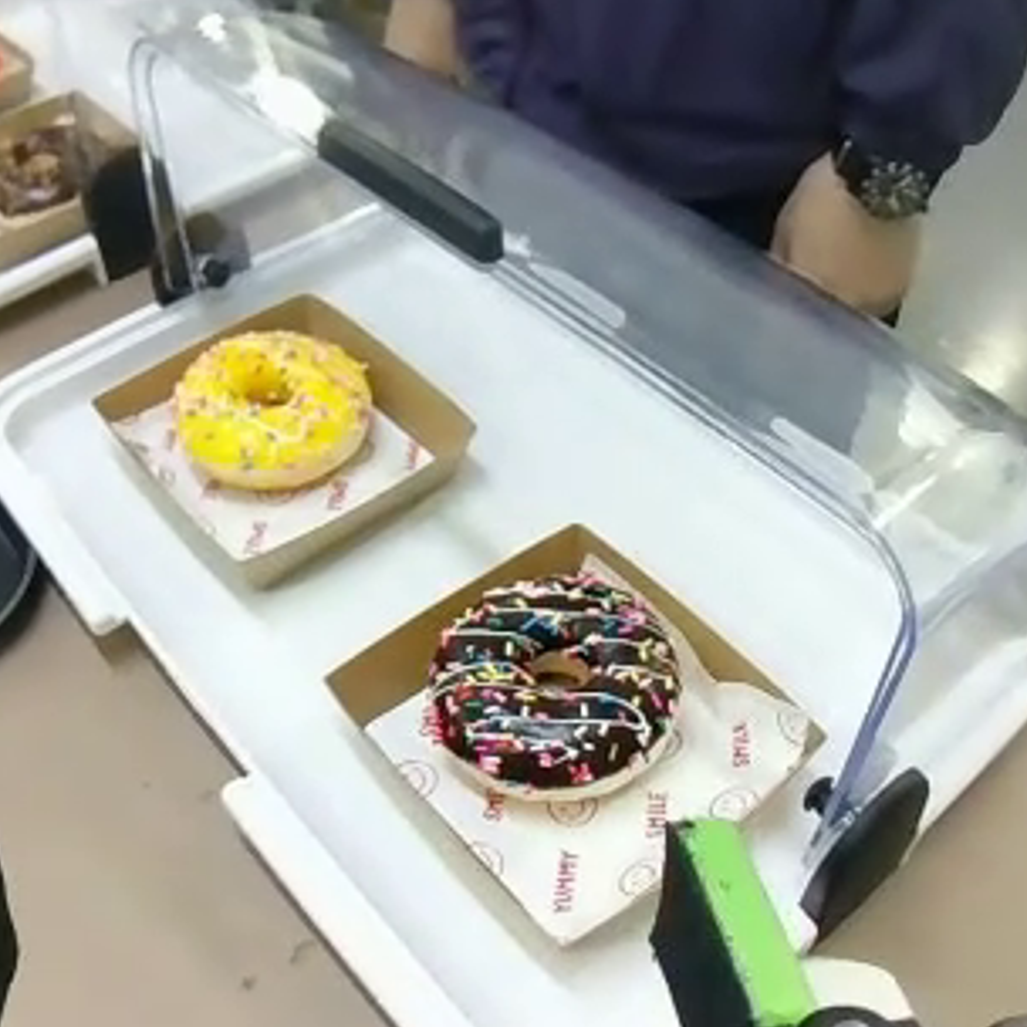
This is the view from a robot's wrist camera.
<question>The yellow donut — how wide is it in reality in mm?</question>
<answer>91 mm</answer>
